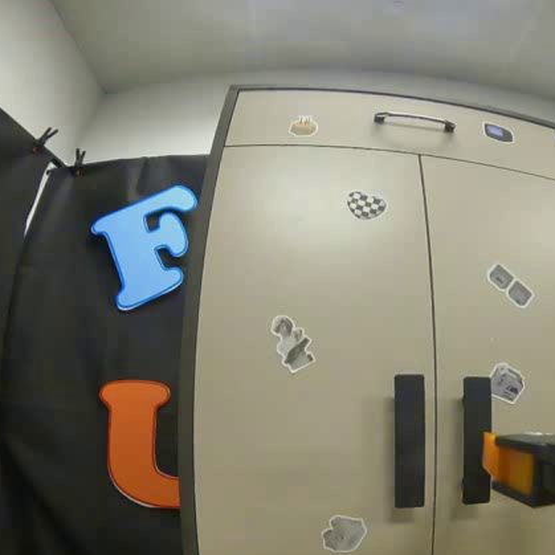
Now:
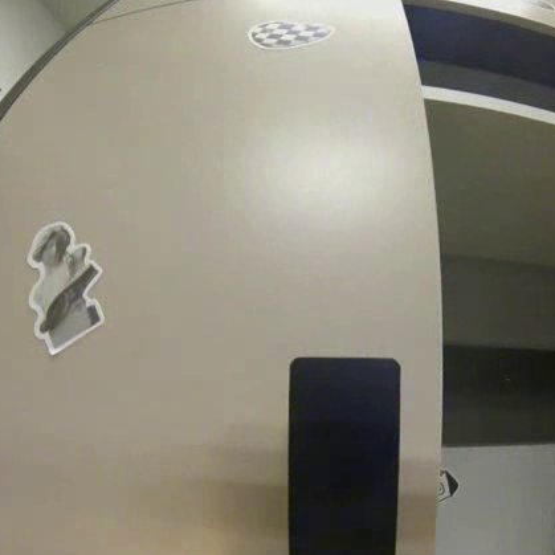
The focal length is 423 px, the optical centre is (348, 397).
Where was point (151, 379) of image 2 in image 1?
[338, 382]
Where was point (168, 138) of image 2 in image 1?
[327, 281]
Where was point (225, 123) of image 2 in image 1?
[351, 276]
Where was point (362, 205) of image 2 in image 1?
[407, 320]
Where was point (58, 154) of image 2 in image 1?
[268, 276]
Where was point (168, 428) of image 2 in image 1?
[345, 399]
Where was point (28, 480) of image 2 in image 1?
[278, 422]
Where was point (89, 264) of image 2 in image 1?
[305, 337]
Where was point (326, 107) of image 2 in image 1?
[391, 270]
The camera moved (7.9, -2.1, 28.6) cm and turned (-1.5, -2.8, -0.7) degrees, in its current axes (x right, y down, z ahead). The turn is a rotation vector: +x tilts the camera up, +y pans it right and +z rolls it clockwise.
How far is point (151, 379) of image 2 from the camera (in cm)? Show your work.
In image 1: (338, 382)
Lens distortion: too large to triangulate
Depth ≈ 13.7 cm
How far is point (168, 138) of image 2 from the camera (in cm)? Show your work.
In image 1: (327, 281)
Lens distortion: too large to triangulate
Depth ≈ 14.1 cm
